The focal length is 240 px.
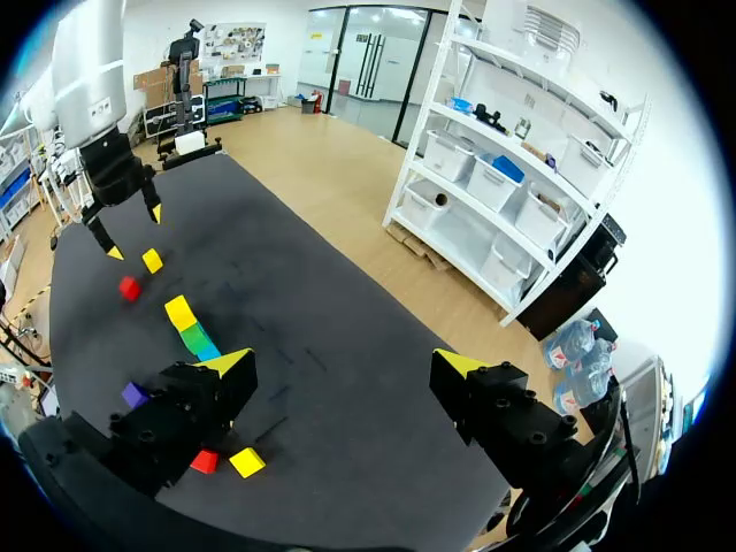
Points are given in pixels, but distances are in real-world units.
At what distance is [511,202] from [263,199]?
1446 mm

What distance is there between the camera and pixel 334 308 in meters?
0.40

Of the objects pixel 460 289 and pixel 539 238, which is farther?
pixel 460 289

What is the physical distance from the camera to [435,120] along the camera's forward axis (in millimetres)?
2468

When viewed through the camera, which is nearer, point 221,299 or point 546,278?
point 221,299

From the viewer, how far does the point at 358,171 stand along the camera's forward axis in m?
2.24

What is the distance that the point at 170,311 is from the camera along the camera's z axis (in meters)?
0.24

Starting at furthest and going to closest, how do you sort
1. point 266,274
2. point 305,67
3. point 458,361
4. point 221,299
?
1. point 305,67
2. point 266,274
3. point 221,299
4. point 458,361

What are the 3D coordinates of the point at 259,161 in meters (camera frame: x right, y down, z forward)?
(-0.895, -1.023, 2.053)

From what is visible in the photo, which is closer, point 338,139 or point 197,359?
point 197,359

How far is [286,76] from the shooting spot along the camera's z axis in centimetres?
301.9

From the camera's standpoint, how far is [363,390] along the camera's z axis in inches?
12.50

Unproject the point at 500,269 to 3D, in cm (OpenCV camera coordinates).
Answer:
(87.8, 0.9, 125.5)

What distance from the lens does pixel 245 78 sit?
2.25m

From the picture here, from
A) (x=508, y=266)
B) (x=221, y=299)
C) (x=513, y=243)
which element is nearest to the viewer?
(x=221, y=299)

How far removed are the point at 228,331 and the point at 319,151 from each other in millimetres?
2477

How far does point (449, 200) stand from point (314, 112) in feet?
10.48

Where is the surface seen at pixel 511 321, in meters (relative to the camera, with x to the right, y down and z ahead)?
(1.004, 0.338, 1.283)

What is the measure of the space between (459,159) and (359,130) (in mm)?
2473

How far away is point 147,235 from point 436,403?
66.9 cm

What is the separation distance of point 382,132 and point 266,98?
194.1 cm

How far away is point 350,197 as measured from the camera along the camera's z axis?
6.304 feet

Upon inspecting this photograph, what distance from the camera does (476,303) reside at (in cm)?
142.7
